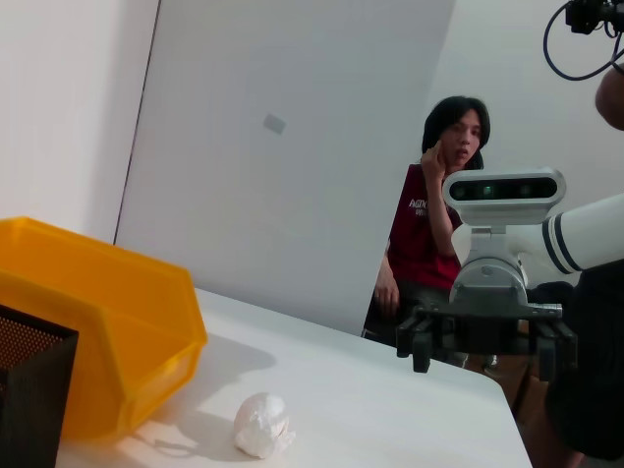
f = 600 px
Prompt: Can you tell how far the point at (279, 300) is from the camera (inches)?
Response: Approx. 35.7 in

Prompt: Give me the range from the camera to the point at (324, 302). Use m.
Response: Approx. 0.899 m

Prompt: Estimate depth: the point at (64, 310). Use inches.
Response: Approx. 17.0 in

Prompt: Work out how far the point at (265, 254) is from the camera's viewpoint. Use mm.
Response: Approx. 898 mm

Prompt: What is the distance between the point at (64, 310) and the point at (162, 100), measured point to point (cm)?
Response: Approx. 51.2 cm

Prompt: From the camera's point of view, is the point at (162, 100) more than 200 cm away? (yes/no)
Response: No

